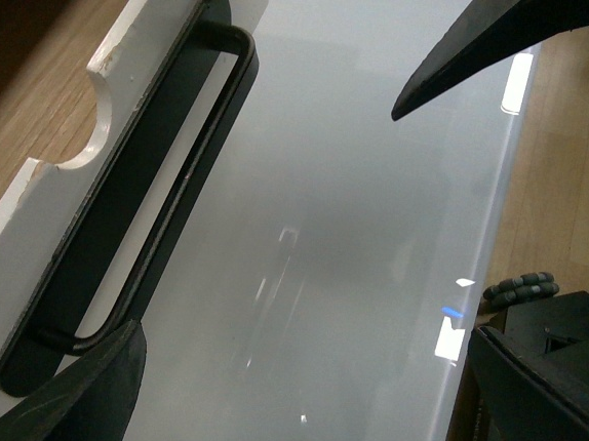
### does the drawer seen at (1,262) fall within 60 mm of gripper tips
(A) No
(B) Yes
(A)

